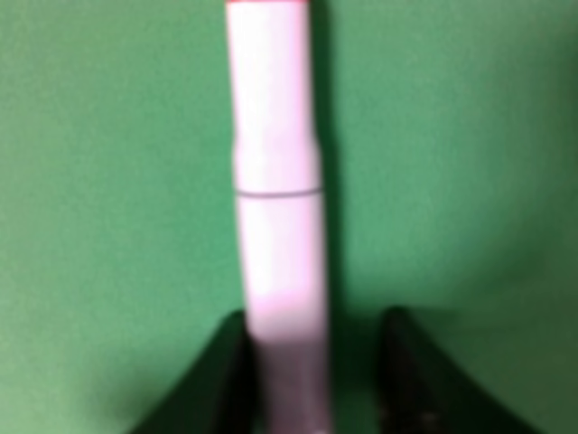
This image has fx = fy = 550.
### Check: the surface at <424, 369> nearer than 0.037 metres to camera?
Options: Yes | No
No

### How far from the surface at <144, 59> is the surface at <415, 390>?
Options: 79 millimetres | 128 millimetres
79 millimetres

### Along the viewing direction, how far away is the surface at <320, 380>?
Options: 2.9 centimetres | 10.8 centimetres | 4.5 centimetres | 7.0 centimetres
10.8 centimetres

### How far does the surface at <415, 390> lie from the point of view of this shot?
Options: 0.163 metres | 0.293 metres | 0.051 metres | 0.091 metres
0.091 metres

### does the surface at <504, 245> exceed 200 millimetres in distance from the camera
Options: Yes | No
No

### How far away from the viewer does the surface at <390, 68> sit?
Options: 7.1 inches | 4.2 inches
4.2 inches

